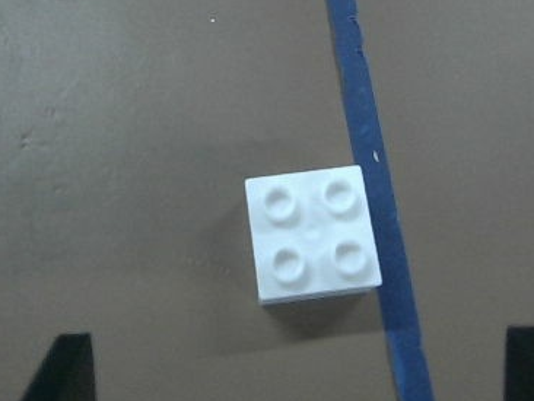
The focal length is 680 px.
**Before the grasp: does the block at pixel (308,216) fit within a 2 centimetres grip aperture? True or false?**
false

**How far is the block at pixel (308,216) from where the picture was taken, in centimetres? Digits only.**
17.9

